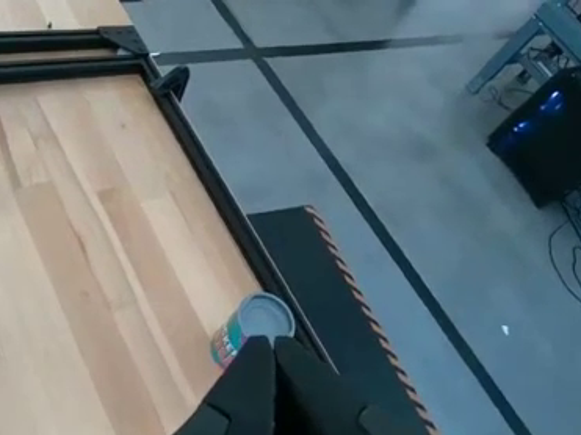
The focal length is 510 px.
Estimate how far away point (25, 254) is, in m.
0.56
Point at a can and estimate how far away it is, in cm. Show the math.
Location: (263, 315)
Opposite edges: (211, 344), (287, 307)
Span in the image = √((287 - 211)² + (344 - 307)²) = 85 px
Actual span ≈ 9.5 cm
Distance = focal length · actual span / span in the image = 510 · 9.5 / 85 = 57.0 cm
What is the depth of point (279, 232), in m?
1.86
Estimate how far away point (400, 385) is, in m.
1.72
